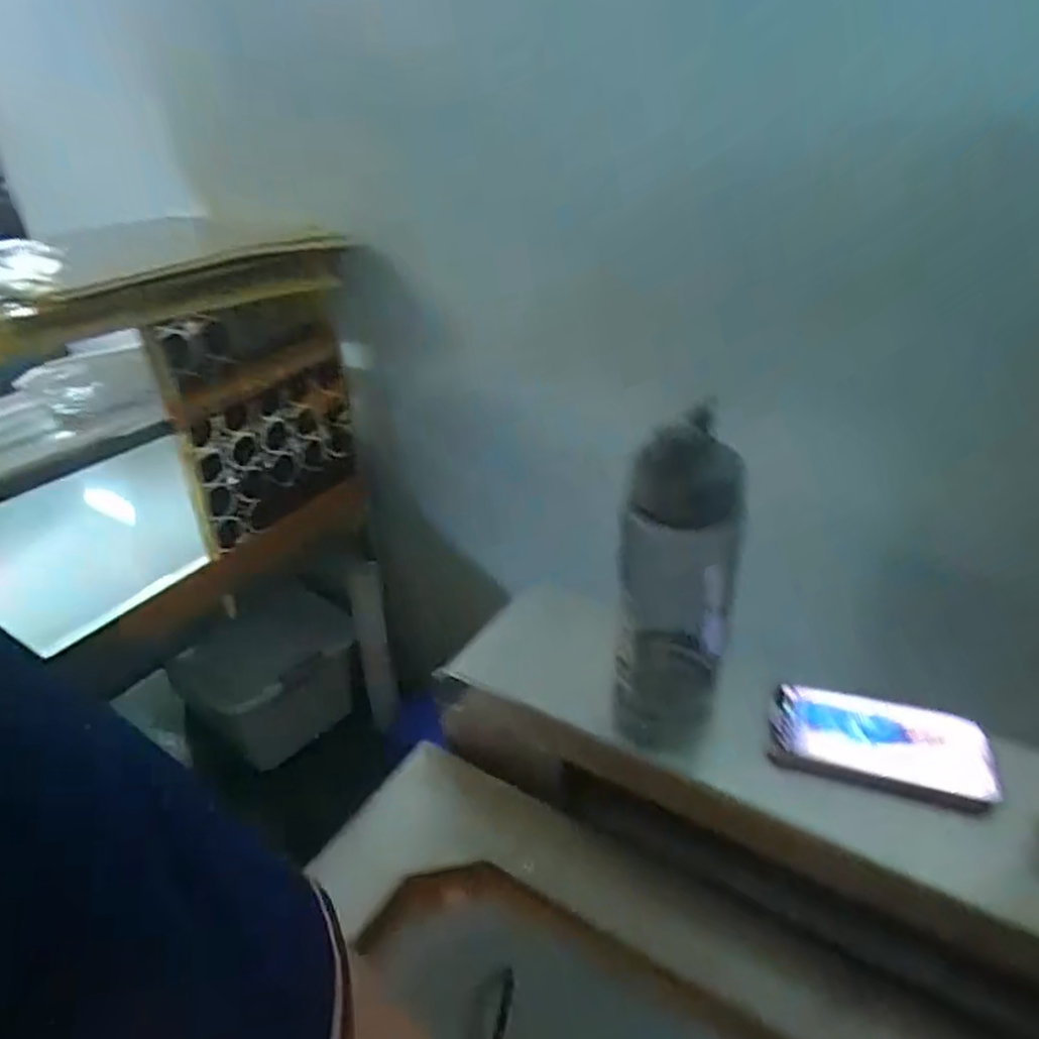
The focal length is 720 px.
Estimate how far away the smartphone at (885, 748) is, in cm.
57.6
